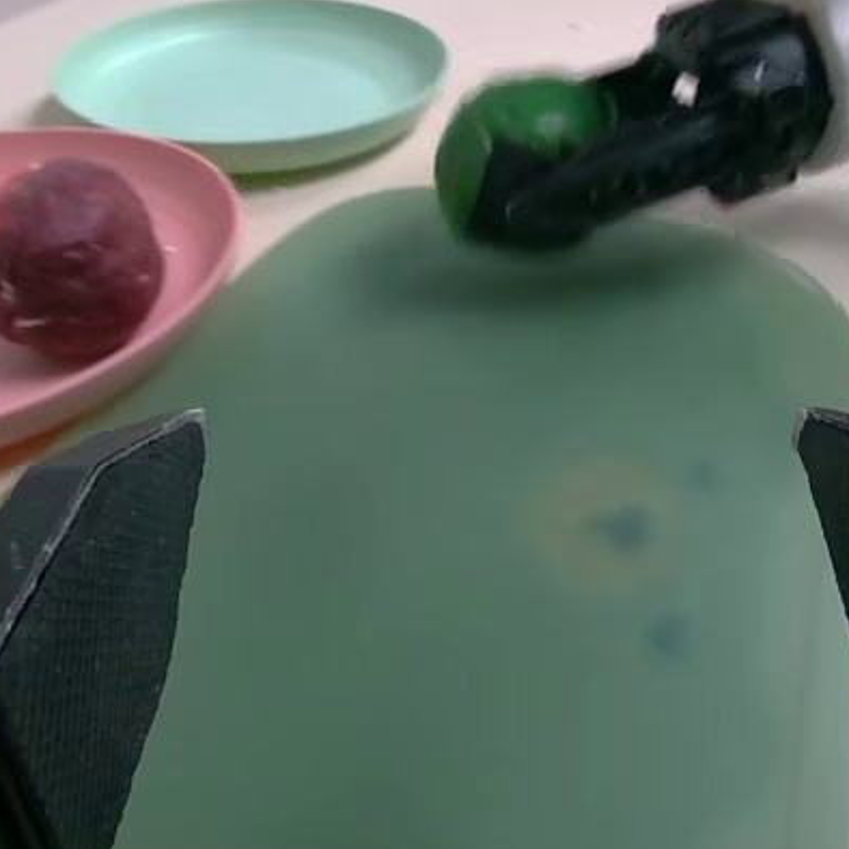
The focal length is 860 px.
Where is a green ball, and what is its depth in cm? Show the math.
Position in the image: (550, 115)
Edge pixels: (436, 188), (582, 82)
Size in pixels = sqrt((582 - 436)^2 + (188 - 82)^2) = 180 px
Real size ≈ 5.5 cm
Depth = focal length * real size / size in pixels = 860 * 5.5 / 180 = 26.3 cm
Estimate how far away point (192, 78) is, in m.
0.44
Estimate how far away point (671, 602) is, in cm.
19.5
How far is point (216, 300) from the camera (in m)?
0.29
